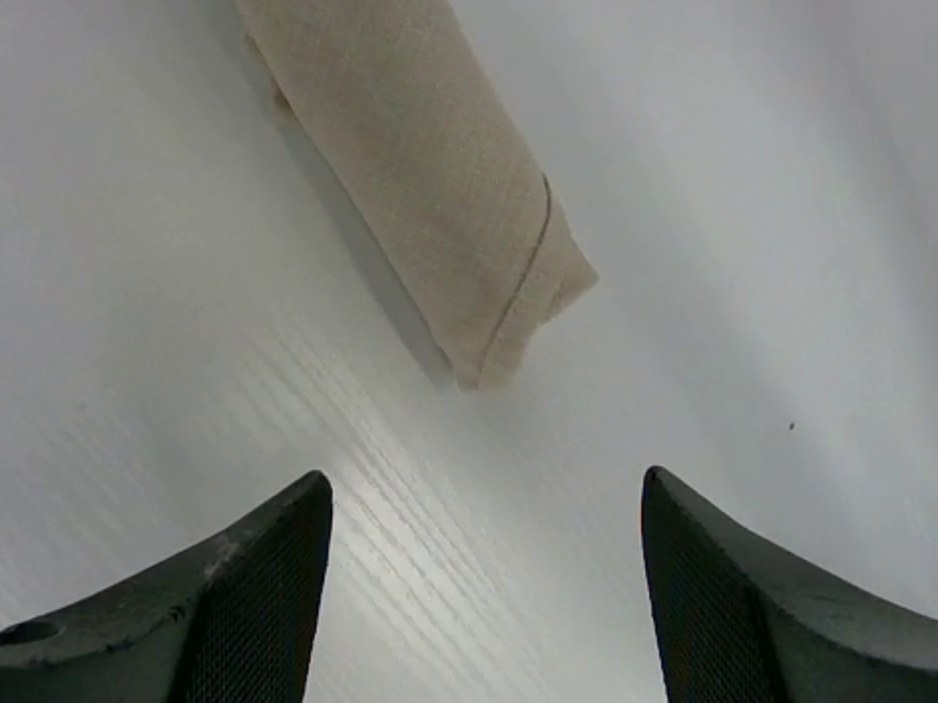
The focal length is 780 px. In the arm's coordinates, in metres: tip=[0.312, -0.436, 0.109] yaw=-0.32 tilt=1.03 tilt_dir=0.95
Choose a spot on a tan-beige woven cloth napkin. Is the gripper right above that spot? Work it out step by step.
Tan-beige woven cloth napkin: pixel (345, 10)
Where the gripper would land: (343, 472)
Gap right in the picture ≈ -0.013 m
Gap up in the picture ≈ 0.121 m
Picture right, in the arm's axes = (cos(yaw), sin(yaw)) = (cos(-0.32), sin(-0.32)) = (0.949, -0.315)
Picture up, in the arm's axes = (-sin(yaw), cos(yaw)) = (0.315, 0.949)
Move = gap right × picture right + gap up × picture up = -0.013 × (0.949, -0.315) + 0.121 × (0.315, 0.949) = (0.026, 0.119) m
Goal = tip + move = (0.312, -0.436) + (0.026, 0.119) = (0.338, -0.317) m
Length of the move = √(0.026² + 0.119²) = 0.122 m
Lined up (within 0.02 m)? 0.122 ≥ 0.02, so no
